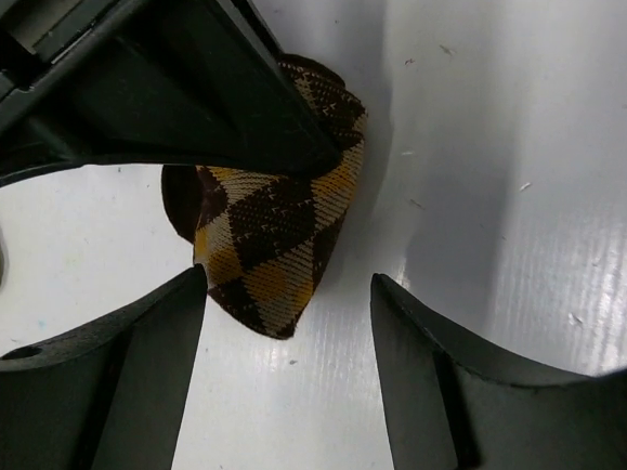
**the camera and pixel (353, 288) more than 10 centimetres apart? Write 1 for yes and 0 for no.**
1

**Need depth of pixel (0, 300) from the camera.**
29.7 centimetres

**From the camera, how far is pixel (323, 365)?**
19.5 centimetres

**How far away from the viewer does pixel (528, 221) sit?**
15.4 centimetres

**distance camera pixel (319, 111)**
14.7 centimetres

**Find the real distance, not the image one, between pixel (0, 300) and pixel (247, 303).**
25.0 centimetres

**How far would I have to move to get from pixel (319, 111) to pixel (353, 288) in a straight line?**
7.8 centimetres

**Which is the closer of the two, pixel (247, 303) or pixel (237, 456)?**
pixel (247, 303)

